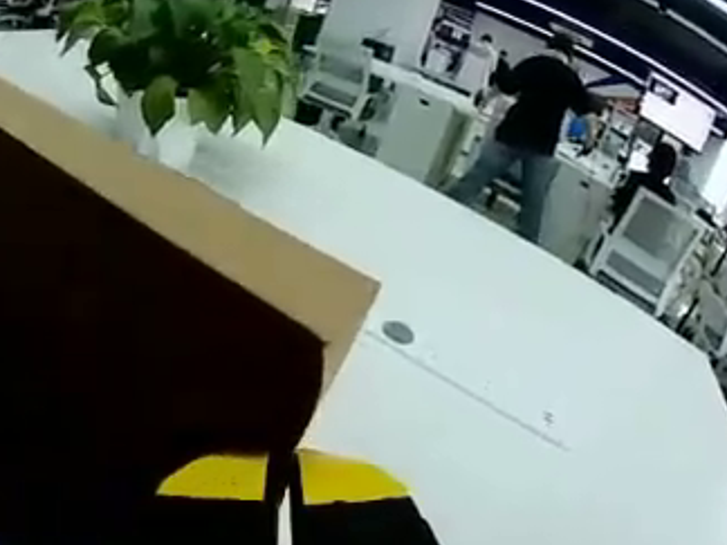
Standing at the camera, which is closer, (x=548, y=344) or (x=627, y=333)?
(x=548, y=344)

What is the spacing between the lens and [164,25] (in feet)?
1.607

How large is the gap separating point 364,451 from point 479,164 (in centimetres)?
272.0

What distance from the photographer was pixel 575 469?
45.8 centimetres

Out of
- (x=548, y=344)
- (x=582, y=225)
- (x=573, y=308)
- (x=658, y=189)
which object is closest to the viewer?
(x=548, y=344)

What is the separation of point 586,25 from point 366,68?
3892 millimetres

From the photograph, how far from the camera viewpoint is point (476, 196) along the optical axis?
2980 millimetres

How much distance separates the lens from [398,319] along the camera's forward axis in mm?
578

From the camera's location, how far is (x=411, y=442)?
41.7cm

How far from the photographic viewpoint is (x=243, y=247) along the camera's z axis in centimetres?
11.3

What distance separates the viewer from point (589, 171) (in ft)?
9.110

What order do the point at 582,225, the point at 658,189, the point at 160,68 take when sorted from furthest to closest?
the point at 582,225, the point at 658,189, the point at 160,68

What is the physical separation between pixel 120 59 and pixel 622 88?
256.61 inches

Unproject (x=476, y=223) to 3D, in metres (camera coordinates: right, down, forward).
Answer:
(0.246, -0.103, 0.997)

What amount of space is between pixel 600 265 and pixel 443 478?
2316 millimetres

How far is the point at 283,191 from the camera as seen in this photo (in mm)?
772

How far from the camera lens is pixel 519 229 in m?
2.947

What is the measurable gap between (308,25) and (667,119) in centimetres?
405.2

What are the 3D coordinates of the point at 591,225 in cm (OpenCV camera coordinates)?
(150.2, -27.8, 283.3)

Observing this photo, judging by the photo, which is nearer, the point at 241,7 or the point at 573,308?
the point at 241,7

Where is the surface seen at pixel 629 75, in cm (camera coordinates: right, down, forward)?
(365.3, -247.0, 517.5)

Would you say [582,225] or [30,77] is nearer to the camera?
[30,77]

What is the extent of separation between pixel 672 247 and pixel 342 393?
8.000ft
